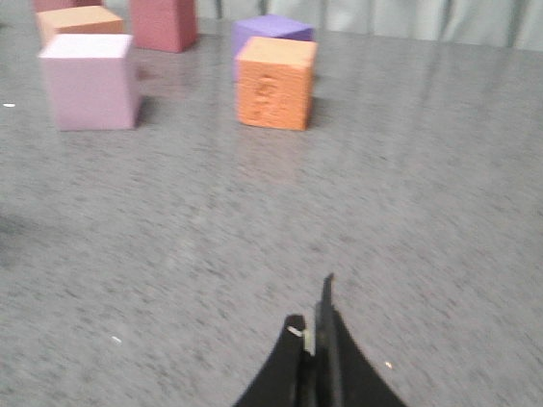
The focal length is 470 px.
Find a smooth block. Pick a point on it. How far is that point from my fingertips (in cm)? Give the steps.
Where the fingertips would meet: at (317, 349), depth ~ 11.7 cm
Smooth block: at (89, 67), depth ~ 36.9 cm
Forward = object depth - fingertip depth = 36.9 - 11.7 = 25.2 cm
Right of the fingertips ~ -17.0 cm
Down from the fingertips ~ -14.9 cm
Distance = sqrt(forward**2 + right**2 + down**2) = sqrt(25.2**2 + (-17.0)**2 + (-14.9)**2) = 33.9 cm
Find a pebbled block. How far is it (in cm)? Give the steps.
Pixel: (274, 66)
Edge pixels: (269, 126), (278, 39)
Span in the image = sqrt((278 - 269)**2 + (126 - 39)**2) = 87 px
Actual span ~ 7.9 cm
Depth = focal length * actual span / span in the image = 470 * 7.9 / 87 = 42.7 cm
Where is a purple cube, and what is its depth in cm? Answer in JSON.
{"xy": [274, 26], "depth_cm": 46.6}
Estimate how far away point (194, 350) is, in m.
0.23
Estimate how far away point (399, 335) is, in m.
0.24
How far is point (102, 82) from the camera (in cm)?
37.8
